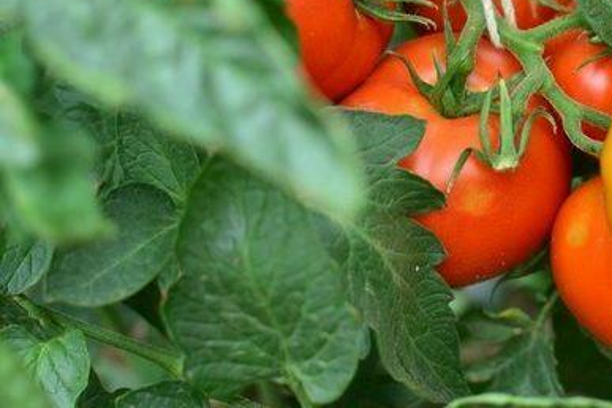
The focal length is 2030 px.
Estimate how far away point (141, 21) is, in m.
0.48
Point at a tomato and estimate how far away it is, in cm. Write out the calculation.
Pixel: (481, 190)
Edges: (402, 45), (525, 260)
Span in the image = √((525 - 402)² + (260 - 45)²) = 248 px
Actual span ≈ 8.4 cm
Distance from the camera = focal length × actual span / span in the image = 2030 × 8.4 / 248 = 68.8 cm
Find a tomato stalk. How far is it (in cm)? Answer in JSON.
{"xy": [475, 27], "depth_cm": 69.1}
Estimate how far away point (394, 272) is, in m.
0.65
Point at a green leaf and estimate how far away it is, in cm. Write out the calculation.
Pixel: (402, 263)
Edges: (377, 114), (430, 399)
Span in the image = √((430 - 377)² + (399 - 114)²) = 290 px
Actual span ≈ 9.3 cm
Distance from the camera = focal length × actual span / span in the image = 2030 × 9.3 / 290 = 65.1 cm
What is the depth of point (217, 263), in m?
0.59
